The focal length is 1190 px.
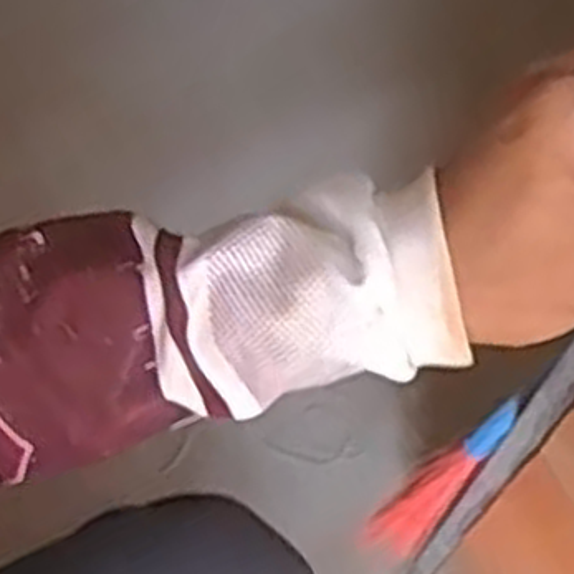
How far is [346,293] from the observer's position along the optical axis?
1.226 ft

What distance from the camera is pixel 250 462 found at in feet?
3.27

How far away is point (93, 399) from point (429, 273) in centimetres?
12.1

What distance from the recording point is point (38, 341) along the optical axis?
39.4 centimetres

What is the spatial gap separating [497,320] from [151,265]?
116 mm

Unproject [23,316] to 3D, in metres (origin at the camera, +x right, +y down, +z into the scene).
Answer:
(-0.089, 0.010, 0.399)

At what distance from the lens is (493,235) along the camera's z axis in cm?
36.7

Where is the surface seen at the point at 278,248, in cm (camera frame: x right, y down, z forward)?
(-0.3, -1.2, 39.0)

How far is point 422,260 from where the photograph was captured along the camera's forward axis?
375 millimetres

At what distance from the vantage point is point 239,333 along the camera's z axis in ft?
1.28

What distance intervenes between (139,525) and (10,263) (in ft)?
1.03

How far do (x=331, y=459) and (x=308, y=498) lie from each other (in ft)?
0.13

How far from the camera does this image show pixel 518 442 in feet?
2.33

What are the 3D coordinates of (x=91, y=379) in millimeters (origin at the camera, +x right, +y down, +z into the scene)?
(-66, 31, 398)

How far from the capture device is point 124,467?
979mm

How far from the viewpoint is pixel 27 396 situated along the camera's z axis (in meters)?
0.40

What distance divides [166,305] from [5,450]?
0.08 metres

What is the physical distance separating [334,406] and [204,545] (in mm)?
351
